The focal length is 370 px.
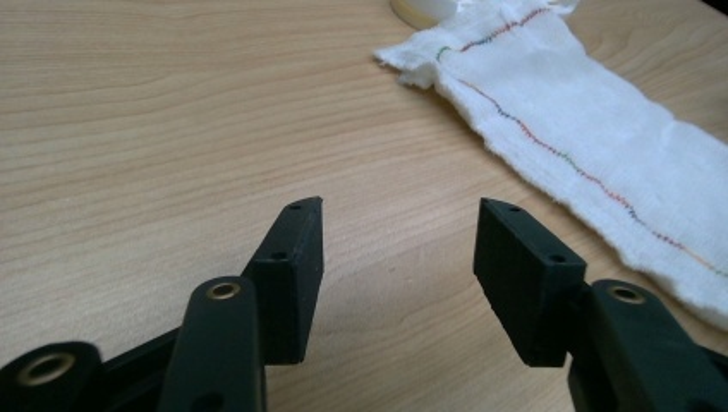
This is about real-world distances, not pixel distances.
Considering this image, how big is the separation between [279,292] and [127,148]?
0.115 meters

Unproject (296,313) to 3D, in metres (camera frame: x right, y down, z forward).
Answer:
(-0.014, 0.022, 0.075)

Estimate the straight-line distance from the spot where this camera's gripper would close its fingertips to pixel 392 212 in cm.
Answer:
5.0

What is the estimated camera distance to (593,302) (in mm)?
65

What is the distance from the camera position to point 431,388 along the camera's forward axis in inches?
4.84

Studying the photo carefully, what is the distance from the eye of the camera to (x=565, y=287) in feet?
0.232

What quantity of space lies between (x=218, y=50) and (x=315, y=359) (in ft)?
0.551

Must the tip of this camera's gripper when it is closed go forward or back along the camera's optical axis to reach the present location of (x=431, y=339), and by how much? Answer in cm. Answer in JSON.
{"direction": "forward", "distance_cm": 2.1}

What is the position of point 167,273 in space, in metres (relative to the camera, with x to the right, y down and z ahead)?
(-0.065, 0.022, 0.122)

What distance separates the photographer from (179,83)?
0.586 ft

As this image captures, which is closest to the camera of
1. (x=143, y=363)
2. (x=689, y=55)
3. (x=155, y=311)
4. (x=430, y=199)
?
(x=143, y=363)

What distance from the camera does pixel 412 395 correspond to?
0.395 ft

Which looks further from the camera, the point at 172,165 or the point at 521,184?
the point at 521,184

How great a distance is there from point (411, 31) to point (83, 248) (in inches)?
8.69

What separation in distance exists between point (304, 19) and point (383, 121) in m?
0.097

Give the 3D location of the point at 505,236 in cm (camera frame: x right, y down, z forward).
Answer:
(3.2, 0.7, 8.5)

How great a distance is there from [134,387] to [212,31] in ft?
0.660

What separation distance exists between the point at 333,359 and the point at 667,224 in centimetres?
18.7

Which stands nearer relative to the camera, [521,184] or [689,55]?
[521,184]

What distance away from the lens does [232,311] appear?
0.062 m

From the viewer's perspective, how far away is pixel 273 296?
7.4 cm

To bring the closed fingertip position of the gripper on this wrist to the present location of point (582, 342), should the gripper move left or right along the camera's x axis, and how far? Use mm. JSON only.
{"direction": "right", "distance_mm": 30}

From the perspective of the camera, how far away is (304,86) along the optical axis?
197 millimetres

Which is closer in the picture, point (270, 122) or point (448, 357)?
point (448, 357)

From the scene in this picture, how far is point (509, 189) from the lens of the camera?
187mm

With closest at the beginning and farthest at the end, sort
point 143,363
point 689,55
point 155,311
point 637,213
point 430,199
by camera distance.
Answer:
point 143,363 < point 155,311 < point 430,199 < point 637,213 < point 689,55

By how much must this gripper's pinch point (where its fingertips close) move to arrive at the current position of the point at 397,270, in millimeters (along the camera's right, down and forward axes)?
(3, 23, 34)
